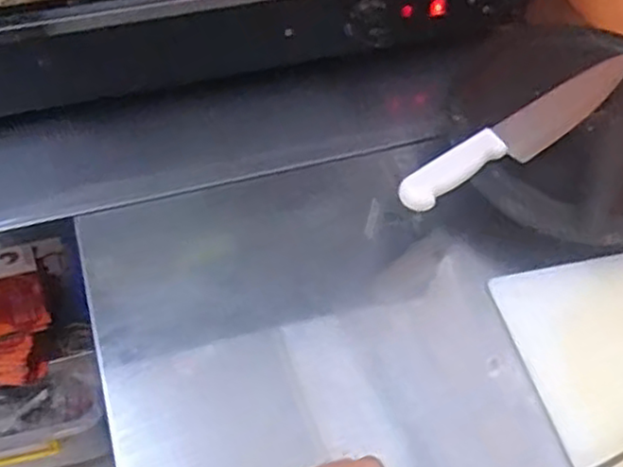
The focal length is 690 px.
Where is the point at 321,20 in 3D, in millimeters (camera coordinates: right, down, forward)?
(11, -239, 777)

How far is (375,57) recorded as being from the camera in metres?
0.831

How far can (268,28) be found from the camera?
0.767 meters

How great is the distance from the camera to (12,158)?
799 mm

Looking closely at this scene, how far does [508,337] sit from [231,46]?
0.427m

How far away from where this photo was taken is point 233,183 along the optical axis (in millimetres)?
736

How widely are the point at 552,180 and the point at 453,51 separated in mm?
246

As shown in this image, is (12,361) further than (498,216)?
Yes

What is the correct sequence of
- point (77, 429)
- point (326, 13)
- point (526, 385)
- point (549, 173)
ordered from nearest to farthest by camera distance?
point (526, 385) < point (549, 173) < point (326, 13) < point (77, 429)

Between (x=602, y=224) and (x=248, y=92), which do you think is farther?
(x=248, y=92)

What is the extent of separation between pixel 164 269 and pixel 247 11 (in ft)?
0.965

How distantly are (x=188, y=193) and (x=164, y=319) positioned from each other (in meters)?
0.149

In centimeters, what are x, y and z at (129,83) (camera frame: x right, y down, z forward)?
(-20.6, -16.9, 77.3)

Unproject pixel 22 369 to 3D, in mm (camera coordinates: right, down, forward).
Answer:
(-398, 187, 934)

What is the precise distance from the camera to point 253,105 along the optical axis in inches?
33.06

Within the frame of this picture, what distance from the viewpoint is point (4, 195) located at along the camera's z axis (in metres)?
0.828

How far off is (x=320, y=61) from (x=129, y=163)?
26.5cm

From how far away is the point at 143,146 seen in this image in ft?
2.756

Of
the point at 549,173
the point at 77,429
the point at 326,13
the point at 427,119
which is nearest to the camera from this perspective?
the point at 549,173

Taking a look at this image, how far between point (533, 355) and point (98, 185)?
546 millimetres

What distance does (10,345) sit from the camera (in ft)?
3.018

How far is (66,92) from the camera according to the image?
75.7cm

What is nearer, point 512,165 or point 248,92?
point 512,165
